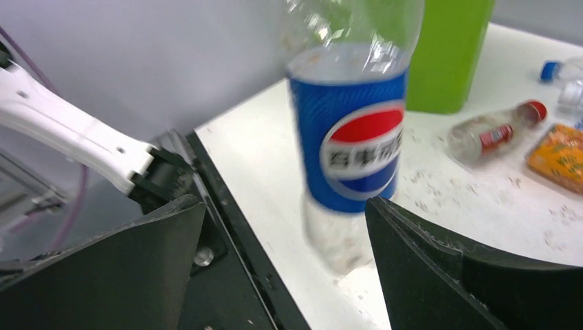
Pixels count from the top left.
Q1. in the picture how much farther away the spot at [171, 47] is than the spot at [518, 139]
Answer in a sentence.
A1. How much farther the spot at [171, 47] is than the spot at [518, 139] from the camera: 16.6 cm.

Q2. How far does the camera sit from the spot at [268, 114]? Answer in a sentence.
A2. In this image, the depth of the spot at [268, 114] is roughly 67.2 cm.

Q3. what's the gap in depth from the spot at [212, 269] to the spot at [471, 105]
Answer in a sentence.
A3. The depth of the spot at [471, 105] exceeds that of the spot at [212, 269] by 8.7 cm.

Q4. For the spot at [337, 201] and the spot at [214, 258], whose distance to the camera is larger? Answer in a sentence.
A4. Of the spot at [337, 201] and the spot at [214, 258], the more remote from the camera is the spot at [214, 258].

